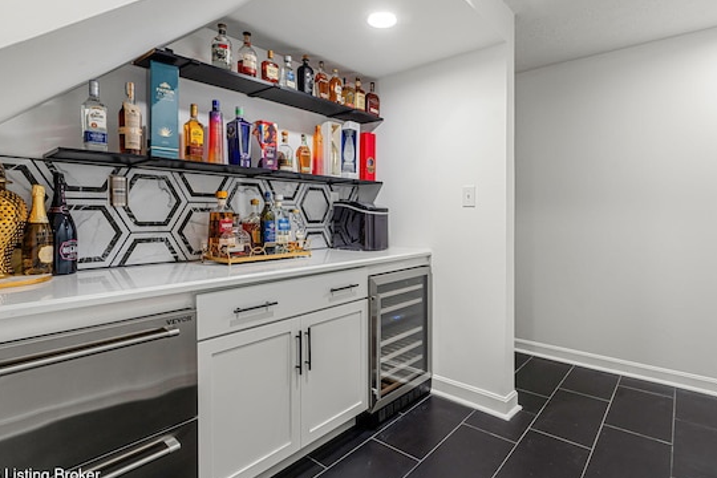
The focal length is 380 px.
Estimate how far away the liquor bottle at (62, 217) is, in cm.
140.7
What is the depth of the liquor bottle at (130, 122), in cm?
153.7
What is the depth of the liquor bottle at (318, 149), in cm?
236.9
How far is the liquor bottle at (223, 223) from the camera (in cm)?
182.2
